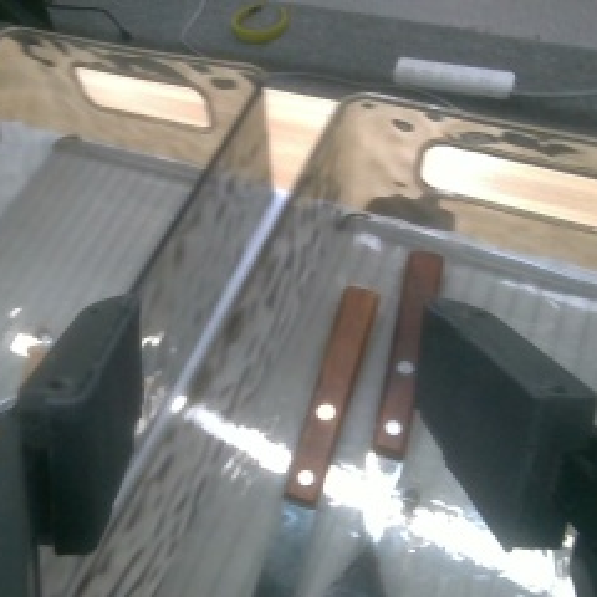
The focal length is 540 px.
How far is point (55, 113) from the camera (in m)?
0.33
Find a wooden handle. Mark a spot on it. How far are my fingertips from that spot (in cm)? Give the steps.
Where the fingertips would meet: pixel (273, 330), depth ≈ 11.2 cm
Wooden handle: pixel (347, 344), depth ≈ 23.8 cm
Ahead = object depth − fingertip depth = 23.8 − 11.2 = 12.6 cm
Right of the fingertips ≈ 4.2 cm
Down from the fingertips ≈ 1.4 cm
Distance = √(ahead² + right² + down²) = √(12.6² + 4.2² + 1.4²) = 13.4 cm
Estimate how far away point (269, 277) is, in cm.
20.2
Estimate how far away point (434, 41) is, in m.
1.36
